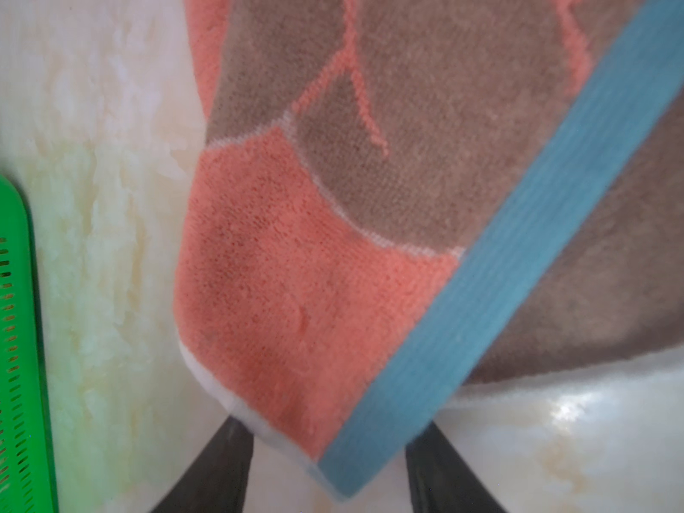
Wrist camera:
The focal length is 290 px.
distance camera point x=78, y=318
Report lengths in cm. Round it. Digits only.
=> 19
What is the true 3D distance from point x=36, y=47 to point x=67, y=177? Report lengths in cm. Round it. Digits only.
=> 8
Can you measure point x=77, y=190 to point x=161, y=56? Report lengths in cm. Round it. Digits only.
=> 10
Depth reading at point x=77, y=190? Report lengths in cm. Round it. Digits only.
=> 17
